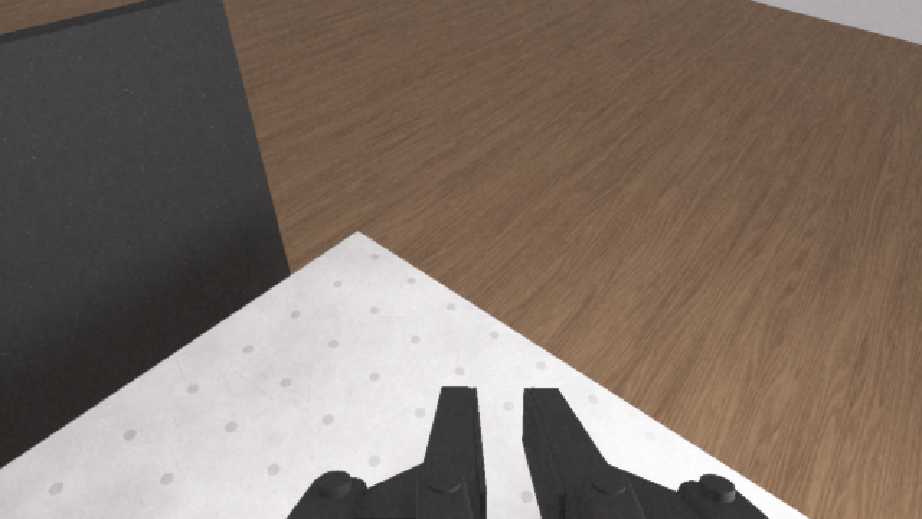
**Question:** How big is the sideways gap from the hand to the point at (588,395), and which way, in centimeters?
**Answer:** My estimate is 9.7 cm right.

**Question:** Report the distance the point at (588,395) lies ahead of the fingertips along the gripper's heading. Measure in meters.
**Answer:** About 0.288 m.

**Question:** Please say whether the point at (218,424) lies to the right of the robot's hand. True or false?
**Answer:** false

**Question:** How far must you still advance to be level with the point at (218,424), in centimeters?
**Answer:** 25.3 cm more.

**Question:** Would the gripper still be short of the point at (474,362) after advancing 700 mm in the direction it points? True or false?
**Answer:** false

